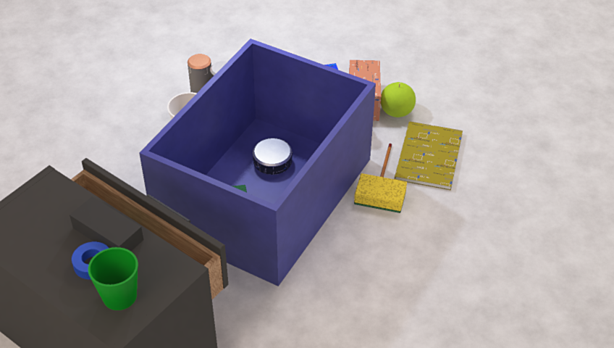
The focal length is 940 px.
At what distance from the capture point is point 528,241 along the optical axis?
6.266ft

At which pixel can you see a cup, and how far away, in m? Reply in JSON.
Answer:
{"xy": [114, 272], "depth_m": 1.474}

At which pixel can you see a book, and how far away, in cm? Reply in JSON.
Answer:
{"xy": [429, 155], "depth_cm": 206.5}

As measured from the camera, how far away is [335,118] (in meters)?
2.024

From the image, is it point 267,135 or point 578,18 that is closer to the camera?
point 267,135

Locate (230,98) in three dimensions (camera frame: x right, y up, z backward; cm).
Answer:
(-16.3, 16.2, -200.6)

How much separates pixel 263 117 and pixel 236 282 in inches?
18.11

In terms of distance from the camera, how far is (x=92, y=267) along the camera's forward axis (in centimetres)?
142.9

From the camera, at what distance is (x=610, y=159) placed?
2.076m

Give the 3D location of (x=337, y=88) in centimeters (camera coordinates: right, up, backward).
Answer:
(6.3, 17.8, -196.3)

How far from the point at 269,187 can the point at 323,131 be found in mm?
180

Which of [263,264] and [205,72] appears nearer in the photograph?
[263,264]

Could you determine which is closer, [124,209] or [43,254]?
[43,254]

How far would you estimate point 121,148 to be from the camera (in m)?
2.094

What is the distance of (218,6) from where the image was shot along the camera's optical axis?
2462 mm

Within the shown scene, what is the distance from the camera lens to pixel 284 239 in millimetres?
1765

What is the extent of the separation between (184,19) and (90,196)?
2.992ft

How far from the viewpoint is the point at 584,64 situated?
2302 millimetres

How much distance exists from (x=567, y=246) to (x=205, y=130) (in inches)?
30.60
